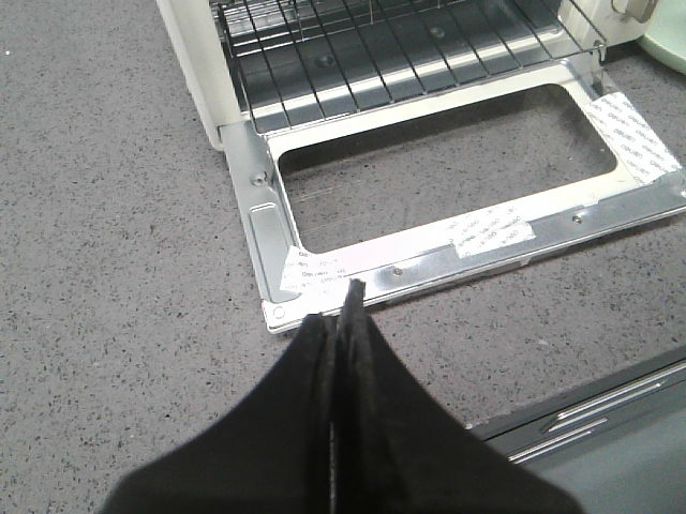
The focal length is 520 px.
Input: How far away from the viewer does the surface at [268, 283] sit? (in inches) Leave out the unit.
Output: 12.4
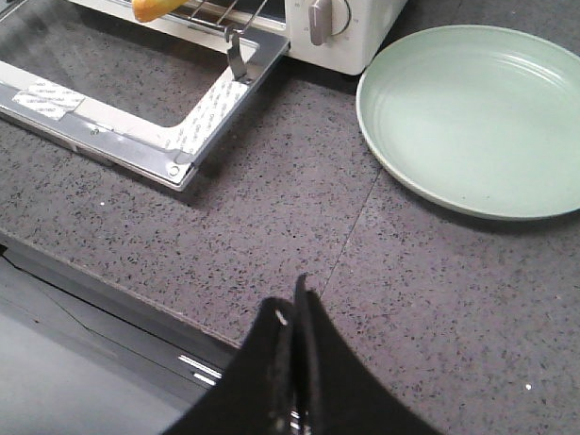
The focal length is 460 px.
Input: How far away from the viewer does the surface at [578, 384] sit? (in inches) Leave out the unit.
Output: 10.5
